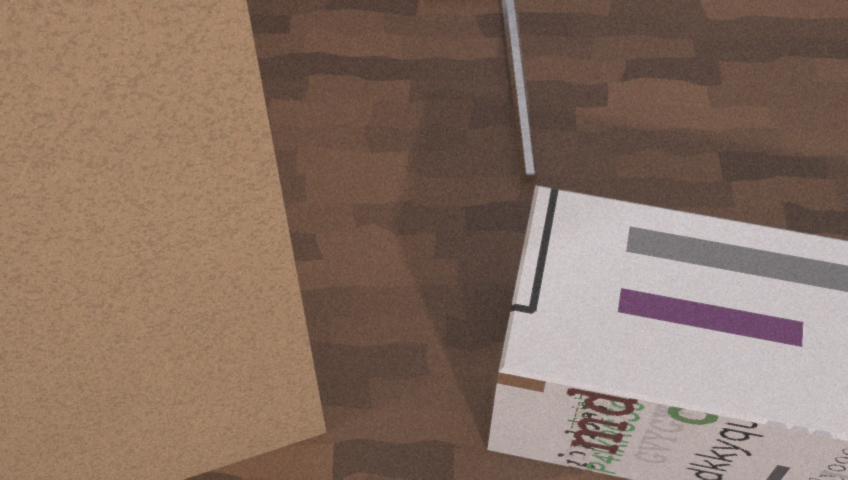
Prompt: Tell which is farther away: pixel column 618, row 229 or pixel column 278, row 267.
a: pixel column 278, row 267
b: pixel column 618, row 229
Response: b

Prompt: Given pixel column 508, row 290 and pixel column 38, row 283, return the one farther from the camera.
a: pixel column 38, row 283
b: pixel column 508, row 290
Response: b

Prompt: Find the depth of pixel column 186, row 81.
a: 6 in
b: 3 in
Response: a

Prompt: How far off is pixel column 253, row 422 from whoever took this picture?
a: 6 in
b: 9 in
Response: b

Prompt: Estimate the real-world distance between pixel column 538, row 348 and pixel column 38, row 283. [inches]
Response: 4 in

